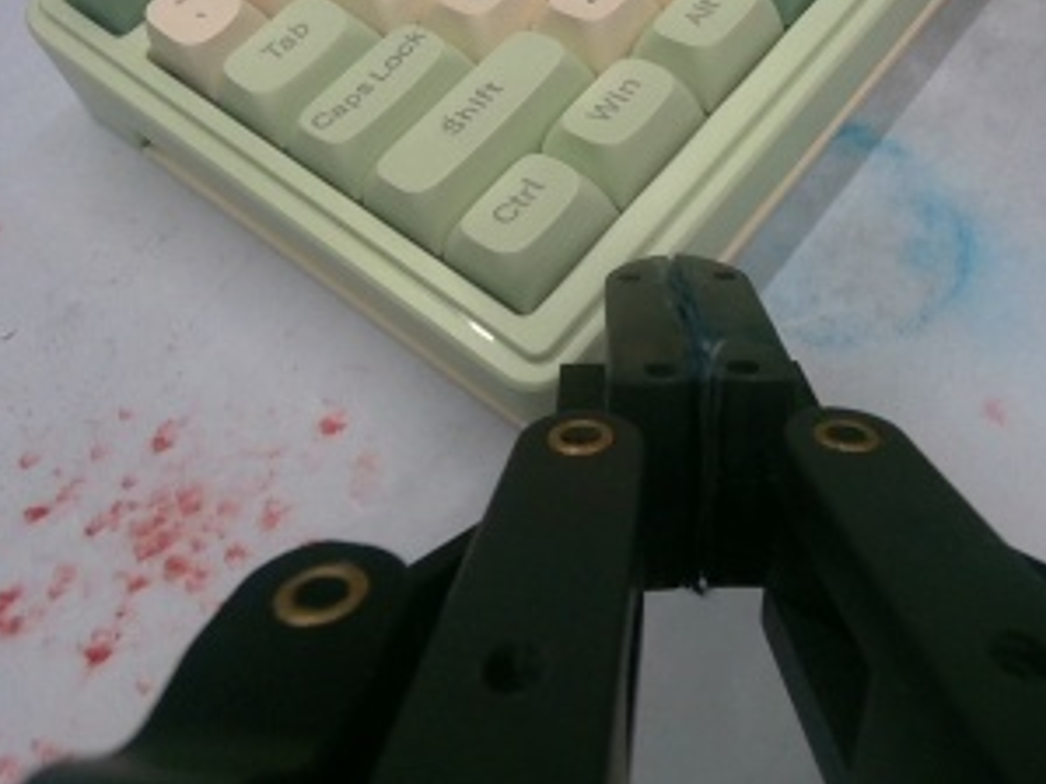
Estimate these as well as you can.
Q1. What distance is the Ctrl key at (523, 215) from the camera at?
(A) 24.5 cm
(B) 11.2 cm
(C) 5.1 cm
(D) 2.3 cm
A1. B

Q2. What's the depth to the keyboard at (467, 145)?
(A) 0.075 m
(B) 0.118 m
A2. B

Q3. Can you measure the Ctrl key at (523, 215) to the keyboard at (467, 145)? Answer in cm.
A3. 1.6 cm

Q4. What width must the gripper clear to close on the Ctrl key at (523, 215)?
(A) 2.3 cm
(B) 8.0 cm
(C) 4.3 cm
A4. A

